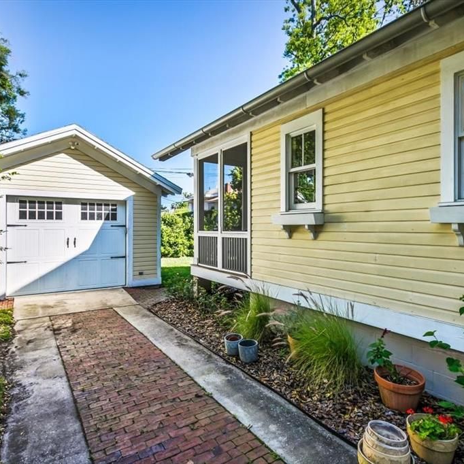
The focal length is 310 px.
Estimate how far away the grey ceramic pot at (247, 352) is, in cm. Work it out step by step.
Endpoints: (248, 338), (248, 363)
Physical size ~ 32.7 cm
Apparent size = 363 - 338 = 25 px
Distance = focal length * physical size / apparent size = 310 * 32.7 / 25 = 405.5 cm
